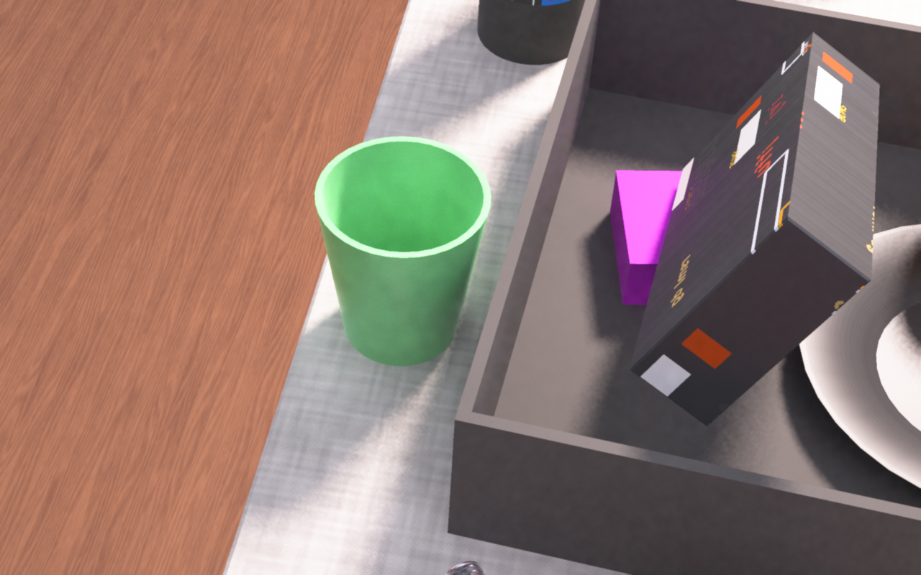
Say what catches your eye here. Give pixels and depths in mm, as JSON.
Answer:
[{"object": "box", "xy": [764, 233], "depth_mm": 547}]

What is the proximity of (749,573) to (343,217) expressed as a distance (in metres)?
0.23

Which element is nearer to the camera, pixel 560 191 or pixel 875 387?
pixel 875 387

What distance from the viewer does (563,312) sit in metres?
0.71

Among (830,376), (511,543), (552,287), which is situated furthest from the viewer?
(552,287)

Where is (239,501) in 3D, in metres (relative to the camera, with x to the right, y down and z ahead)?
(-0.246, 0.239, 1.700)

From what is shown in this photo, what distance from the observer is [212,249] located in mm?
1966

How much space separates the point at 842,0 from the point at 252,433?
1.05 m

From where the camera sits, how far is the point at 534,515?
0.60 m

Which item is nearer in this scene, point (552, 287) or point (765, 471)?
point (765, 471)

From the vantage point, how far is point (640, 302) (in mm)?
710

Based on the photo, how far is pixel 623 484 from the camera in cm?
57.2

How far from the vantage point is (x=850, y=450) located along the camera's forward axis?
658 millimetres

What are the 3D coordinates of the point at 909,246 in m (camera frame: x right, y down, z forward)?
(0.214, -0.020, 0.726)

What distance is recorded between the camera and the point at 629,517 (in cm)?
58.6

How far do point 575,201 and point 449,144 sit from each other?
76 mm

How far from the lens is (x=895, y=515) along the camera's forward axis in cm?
54.8

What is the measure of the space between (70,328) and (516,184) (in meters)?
1.21
